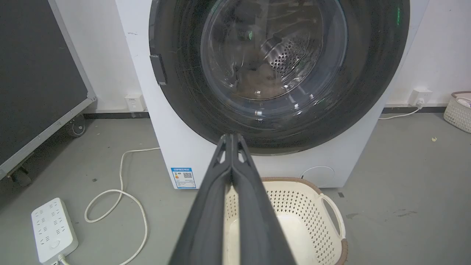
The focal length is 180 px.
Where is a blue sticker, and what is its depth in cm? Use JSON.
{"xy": [182, 173], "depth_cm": 60.0}
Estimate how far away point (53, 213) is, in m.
0.590
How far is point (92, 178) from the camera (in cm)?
75.3
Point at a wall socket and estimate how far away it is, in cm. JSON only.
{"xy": [421, 93], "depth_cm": 96.3}
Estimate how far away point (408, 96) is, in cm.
100.7
